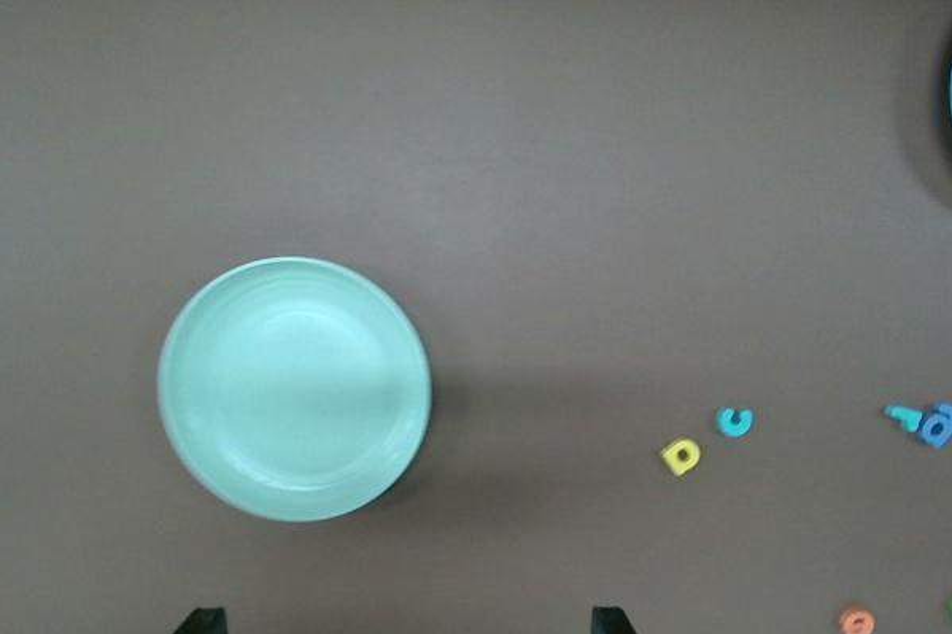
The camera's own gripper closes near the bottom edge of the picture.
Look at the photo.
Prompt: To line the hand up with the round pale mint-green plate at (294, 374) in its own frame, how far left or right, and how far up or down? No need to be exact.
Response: 4 in left and 2 in up

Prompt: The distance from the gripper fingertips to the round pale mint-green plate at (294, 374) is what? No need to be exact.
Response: 13 in

